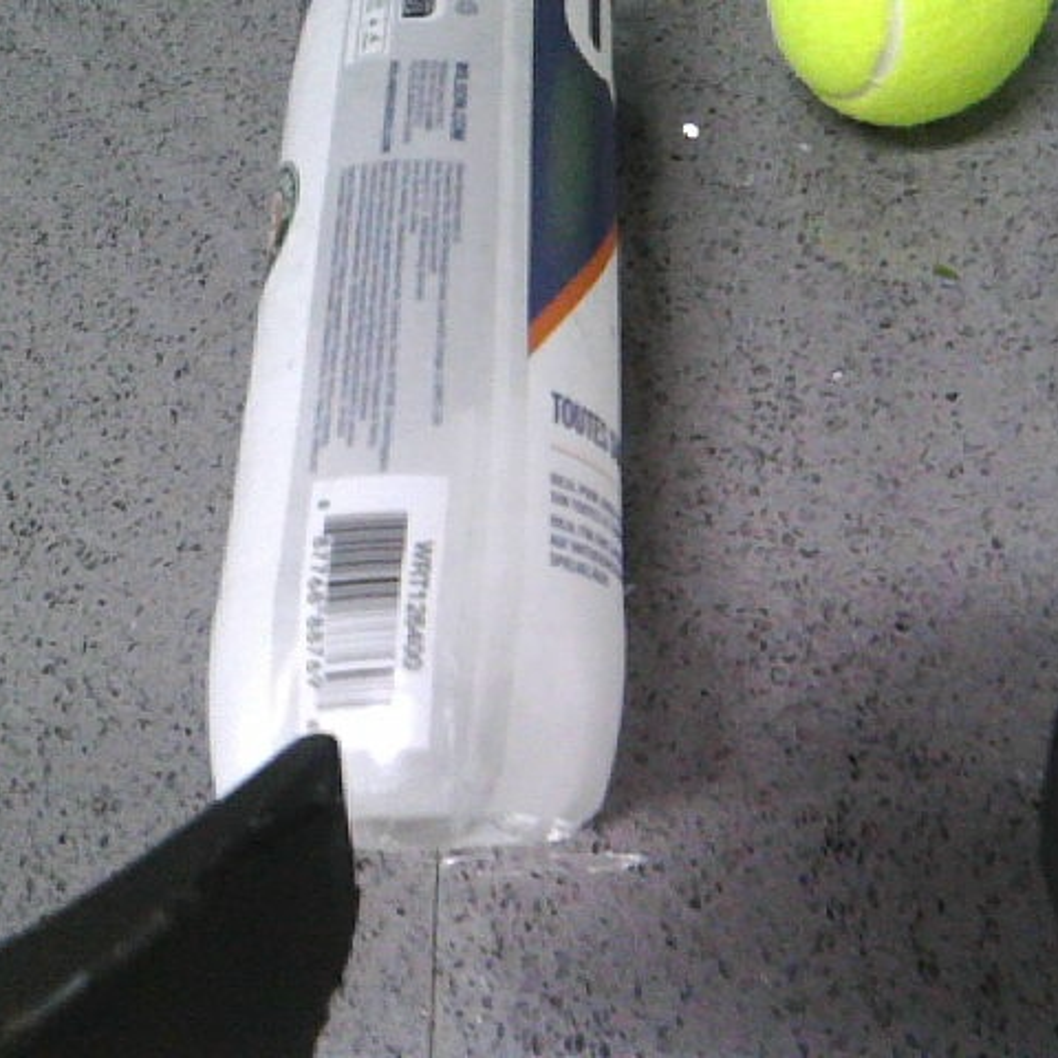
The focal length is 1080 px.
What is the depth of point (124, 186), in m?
0.316
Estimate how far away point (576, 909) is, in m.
0.219
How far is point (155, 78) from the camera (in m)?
0.332
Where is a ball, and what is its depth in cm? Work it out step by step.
Location: (887, 60)
Edge pixels: (790, 62), (1021, 62)
Apparent size = 1021 - 790 = 231 px
Actual size ≈ 5.3 cm
Depth = focal length × actual size / apparent size = 1080 × 5.3 / 231 = 24.8 cm
